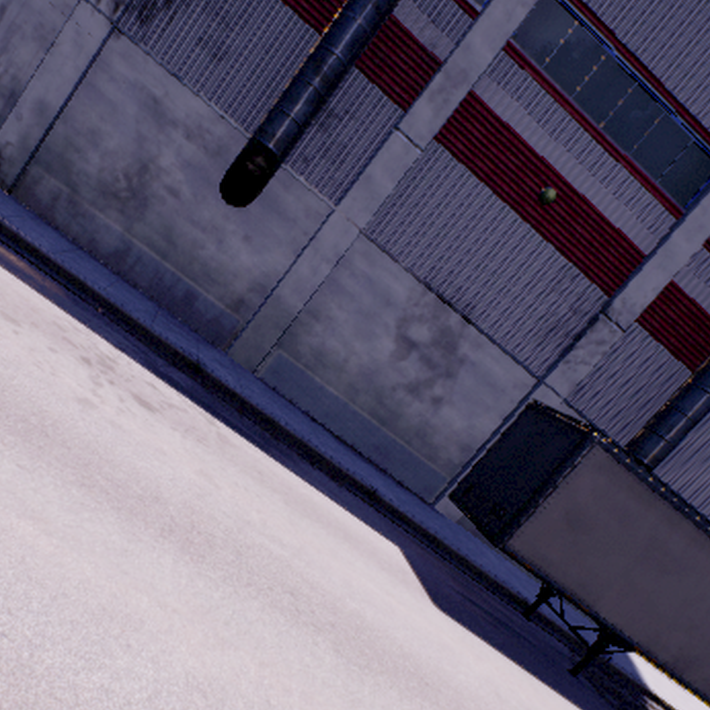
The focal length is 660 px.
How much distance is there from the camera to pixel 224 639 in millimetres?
4944

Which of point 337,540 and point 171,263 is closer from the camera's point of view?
point 337,540

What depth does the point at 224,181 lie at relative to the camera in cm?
1673

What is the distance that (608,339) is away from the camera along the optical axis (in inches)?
823

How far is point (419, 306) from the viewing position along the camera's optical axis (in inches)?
771

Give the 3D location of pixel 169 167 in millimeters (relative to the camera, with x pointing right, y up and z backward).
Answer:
(-4970, 4874, -17275)

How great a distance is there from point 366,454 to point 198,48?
11.9m

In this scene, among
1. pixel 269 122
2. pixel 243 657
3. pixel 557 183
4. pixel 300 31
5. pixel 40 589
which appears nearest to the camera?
pixel 40 589

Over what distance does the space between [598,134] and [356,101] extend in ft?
22.0

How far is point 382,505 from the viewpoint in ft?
50.2

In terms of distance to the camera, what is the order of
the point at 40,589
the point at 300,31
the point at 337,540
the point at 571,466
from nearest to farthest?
the point at 40,589
the point at 337,540
the point at 571,466
the point at 300,31

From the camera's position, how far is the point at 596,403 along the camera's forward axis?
21.5 metres

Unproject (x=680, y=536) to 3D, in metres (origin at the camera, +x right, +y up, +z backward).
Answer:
(6.13, -3.61, -13.70)

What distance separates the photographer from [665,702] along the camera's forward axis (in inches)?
717

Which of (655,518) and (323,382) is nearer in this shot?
(655,518)

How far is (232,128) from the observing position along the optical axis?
1753cm

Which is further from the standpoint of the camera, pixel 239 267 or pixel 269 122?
pixel 239 267

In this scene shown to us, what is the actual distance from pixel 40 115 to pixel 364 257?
919cm

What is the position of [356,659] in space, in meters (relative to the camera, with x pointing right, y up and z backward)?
(-0.01, -3.12, -6.50)

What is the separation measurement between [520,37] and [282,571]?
16587 mm

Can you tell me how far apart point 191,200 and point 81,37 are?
4.57 metres

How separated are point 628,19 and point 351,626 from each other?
717 inches

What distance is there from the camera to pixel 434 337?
65.2ft
